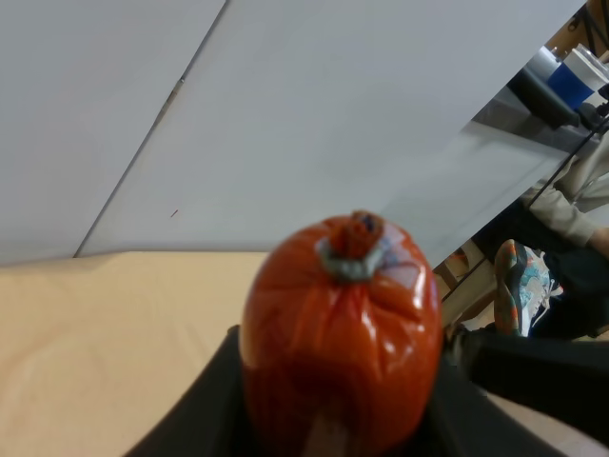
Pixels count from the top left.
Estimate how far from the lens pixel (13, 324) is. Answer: Close to 47.7cm.
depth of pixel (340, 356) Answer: The depth is 7.7cm.
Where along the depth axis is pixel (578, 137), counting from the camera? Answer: Pixel (578, 137) sits about 106.4cm away.
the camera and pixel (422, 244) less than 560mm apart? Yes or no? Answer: no
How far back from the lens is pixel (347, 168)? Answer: The depth is 70.4cm.
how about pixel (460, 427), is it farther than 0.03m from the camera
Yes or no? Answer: yes
